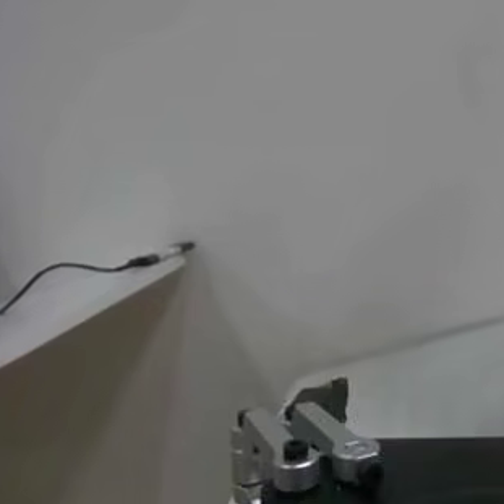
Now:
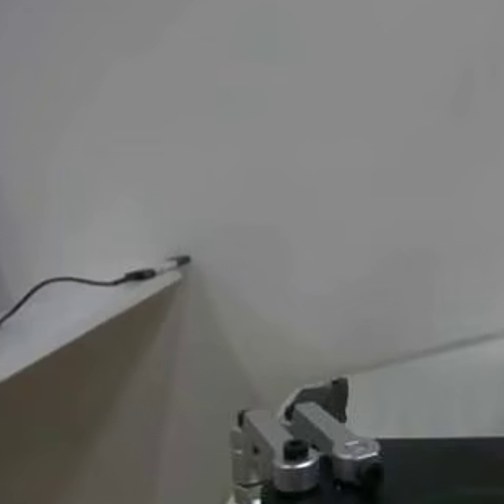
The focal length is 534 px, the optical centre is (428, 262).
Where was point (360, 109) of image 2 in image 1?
[363, 89]
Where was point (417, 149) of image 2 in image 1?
[421, 129]
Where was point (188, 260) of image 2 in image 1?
[193, 246]
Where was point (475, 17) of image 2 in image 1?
out of view
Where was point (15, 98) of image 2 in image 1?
[13, 83]
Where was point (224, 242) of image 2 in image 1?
[227, 227]
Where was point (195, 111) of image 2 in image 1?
[195, 93]
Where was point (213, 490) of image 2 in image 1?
[221, 477]
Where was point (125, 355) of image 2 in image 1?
[130, 343]
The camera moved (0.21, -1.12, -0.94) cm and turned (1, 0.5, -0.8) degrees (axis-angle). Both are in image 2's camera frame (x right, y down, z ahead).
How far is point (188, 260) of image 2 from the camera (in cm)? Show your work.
Same point in image 1: (193, 246)
Lens distortion: small
With the camera's turn undone = (193, 246) rotated by (-1, -0.5, 0.8) degrees = (188, 252)
Shift in y = 252 - 260 = -8 px, too small to triangulate
Depth ≈ 71.6 cm
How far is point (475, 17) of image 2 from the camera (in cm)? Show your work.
Same point in image 1: out of view, so can't triangulate
Depth ≈ 64.2 cm
